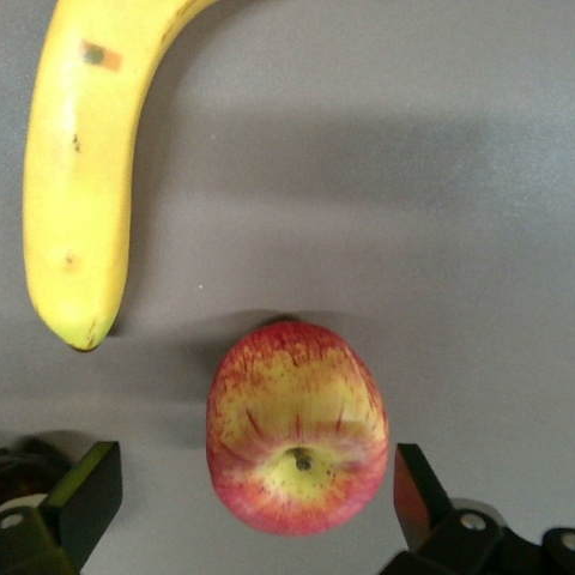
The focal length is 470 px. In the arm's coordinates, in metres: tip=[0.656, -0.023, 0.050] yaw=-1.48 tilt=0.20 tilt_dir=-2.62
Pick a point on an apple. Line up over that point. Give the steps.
Apple: at (297, 445)
Spot straight below the gripper: (257, 468)
Offset right in the picture: about 0.013 m
Offset up in the picture: about 0.015 m
Picture right, in the arm's axes = (cos(yaw), sin(yaw)) = (cos(-1.48), sin(-1.48)) = (0.091, -0.996)
Picture up, in the arm's axes = (-sin(yaw), cos(yaw)) = (0.996, 0.091)
Move = offset right * picture right + offset up * picture up = 0.013 * (0.091, -0.996) + 0.015 * (0.996, 0.091) = (0.016, -0.012) m
New position = tip + move = (0.656, -0.023) + (0.016, -0.012) = (0.672, -0.035) m
Length of the move = sqrt(0.016^2 + (-0.012)^2) = 0.02000 m
Lined up before the move (within 0.02 m)? 0.02000 >= 0.02, so no
